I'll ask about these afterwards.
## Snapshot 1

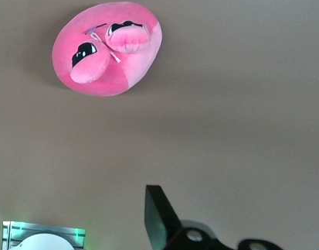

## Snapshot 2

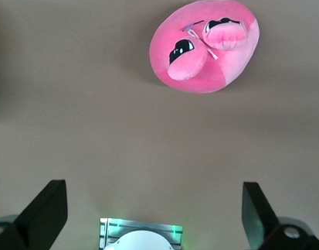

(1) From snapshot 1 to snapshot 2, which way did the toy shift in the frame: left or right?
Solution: right
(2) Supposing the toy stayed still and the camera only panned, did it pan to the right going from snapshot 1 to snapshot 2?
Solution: no
